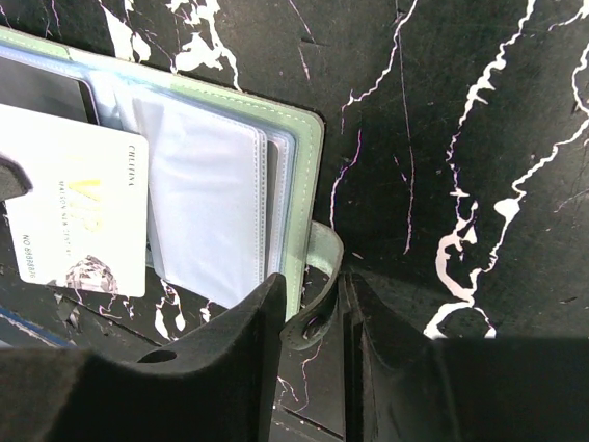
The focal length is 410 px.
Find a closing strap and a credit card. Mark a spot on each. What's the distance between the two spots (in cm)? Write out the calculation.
Closing strap: at (328, 245), depth: about 15.7 cm
Credit card: at (79, 224), depth: about 17.0 cm
Offset in the image plane: about 10.5 cm
Depth offset = 17.0 - 15.7 = 1.3 cm
Distance = sqrt(offset in the image plane^2 + depth offset^2) = sqrt(10.5^2 + 1.3^2) = 10.6 cm
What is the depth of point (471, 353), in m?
0.04
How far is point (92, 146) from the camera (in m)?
0.15
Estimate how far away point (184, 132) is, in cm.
14.1
